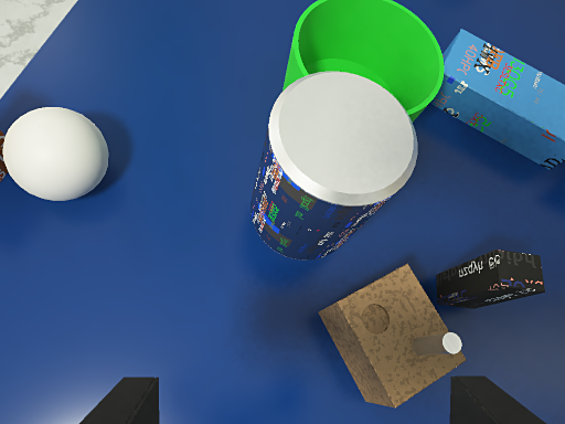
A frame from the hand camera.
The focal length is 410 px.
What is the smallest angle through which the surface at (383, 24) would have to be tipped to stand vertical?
2°
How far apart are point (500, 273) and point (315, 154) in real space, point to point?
5.0 inches
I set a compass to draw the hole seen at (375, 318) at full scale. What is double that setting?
0.6 inches
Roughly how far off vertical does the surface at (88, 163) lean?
26°
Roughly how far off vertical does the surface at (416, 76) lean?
2°
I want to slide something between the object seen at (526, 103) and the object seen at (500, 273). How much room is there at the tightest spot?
4.9 inches
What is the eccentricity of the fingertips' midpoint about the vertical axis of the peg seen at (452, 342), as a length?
3.5 inches
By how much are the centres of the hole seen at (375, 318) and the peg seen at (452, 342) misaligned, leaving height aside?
1.1 inches
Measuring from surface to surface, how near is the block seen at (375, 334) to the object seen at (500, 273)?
1.1 inches
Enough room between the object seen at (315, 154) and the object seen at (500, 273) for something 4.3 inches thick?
Nope
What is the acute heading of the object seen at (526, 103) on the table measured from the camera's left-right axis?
29°
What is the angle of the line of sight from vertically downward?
23°
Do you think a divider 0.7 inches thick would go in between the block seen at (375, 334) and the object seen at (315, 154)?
Yep
